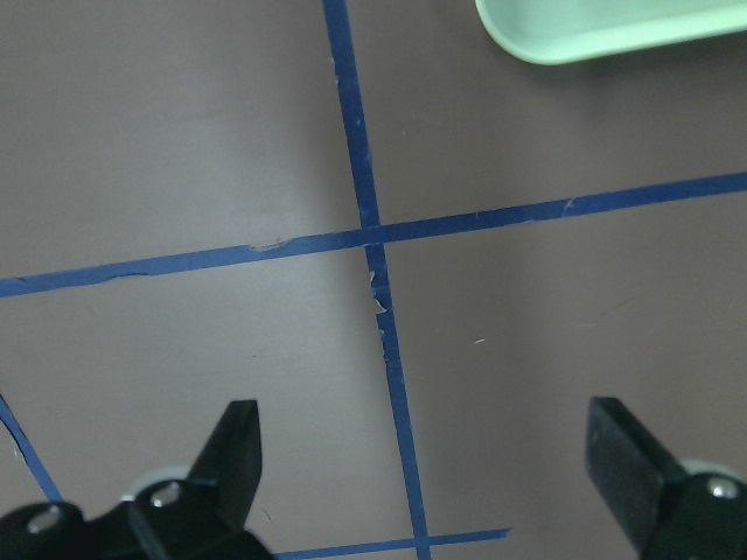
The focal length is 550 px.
lateral move to align with the rectangular mint-green tray at column 543, row 32 (inches)	2.2 to the right
the rectangular mint-green tray at column 543, row 32 forward offset from the gripper tips along the approach axis (inches)	4.2
